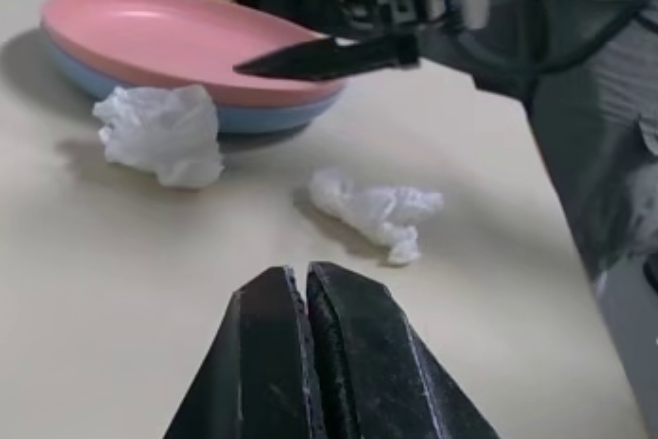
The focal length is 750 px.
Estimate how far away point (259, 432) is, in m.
0.063
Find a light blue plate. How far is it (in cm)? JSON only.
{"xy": [239, 120], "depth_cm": 40.8}
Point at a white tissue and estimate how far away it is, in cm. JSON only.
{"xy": [159, 129], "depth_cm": 35.7}
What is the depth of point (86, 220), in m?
0.327
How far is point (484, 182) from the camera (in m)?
0.449
